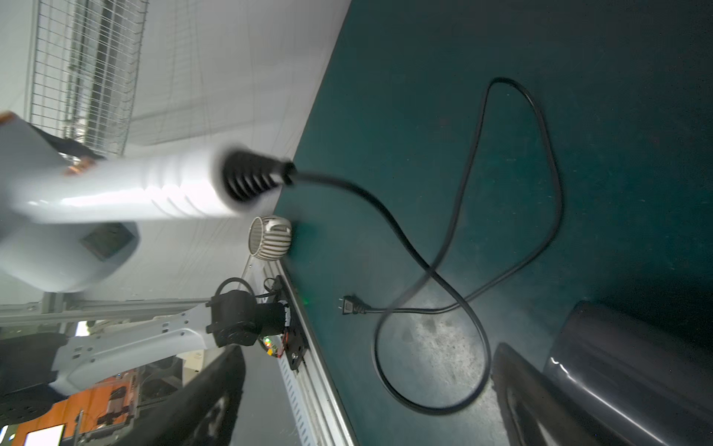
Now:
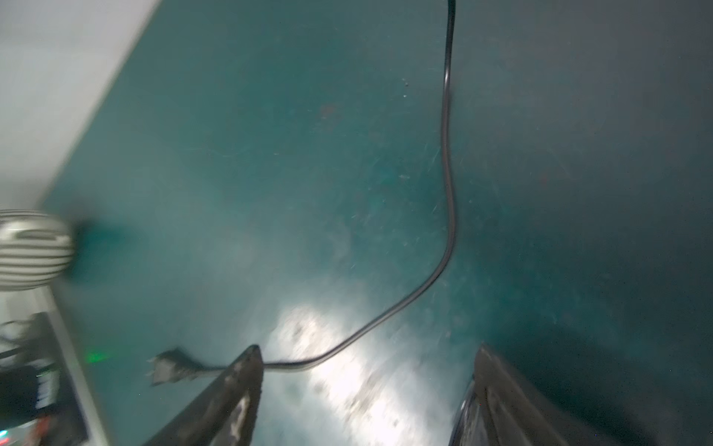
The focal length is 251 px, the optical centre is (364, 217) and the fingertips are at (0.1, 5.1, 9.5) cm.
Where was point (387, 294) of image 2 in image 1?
[503, 253]
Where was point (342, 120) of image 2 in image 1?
[454, 125]
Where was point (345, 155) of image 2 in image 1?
[458, 151]
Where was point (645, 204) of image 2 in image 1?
out of view
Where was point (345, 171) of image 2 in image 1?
[460, 163]
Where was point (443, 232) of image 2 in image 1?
[549, 199]
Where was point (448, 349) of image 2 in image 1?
[558, 293]
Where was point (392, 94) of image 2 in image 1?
[487, 99]
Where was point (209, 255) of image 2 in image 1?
[369, 235]
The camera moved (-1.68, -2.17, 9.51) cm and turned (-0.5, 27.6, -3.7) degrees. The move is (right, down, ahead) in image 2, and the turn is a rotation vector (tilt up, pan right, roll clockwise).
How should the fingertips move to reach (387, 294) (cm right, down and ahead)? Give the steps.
In image 1: (503, 253)
Lens distortion: small
Without the rotation = (503, 253) rotated by (0.5, -27.6, 3.7) degrees = (368, 251)
Parallax in y = 251 - 294 = -43 px
Pixels from centre = 251 - 217 = 34 px
Depth = (focal length * move down - pixels from centre * move ahead) / parallax = (251 * (-2.17) - 34 * 9.51) / (-43) = (-544.67 - 323.34) / (-43) = -868.01 / (-43) = 20.2 cm
Right of the camera: about 1.9 cm
Down from the camera: about 5.8 cm
Offset = (right, down, depth) - fingertips = (1.9, 5.8, 20.2) - (0.1, 5.1, 9.5) = (1.8, 0.7, 10.7) cm
Would closing now pinch that exact spot? no
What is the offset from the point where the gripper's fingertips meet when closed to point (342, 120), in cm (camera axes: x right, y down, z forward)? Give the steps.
In image 1: (454, 125)
Lens distortion: small
Without the rotation = (454, 125) rotated by (0.5, -27.6, 3.7) degrees = (335, 129)
Parallax in y = 129 - 120 = 9 px, too small to triangulate
Estimated depth: about 25.6 cm
Right of the camera: about -2.2 cm
Down from the camera: about -9.2 cm
Offset = (right, down, depth) - fingertips = (-2.2, -9.2, 25.6) - (0.1, 5.1, 9.5) = (-2.3, -14.3, 16.1) cm
Would closing now pinch that exact spot? no
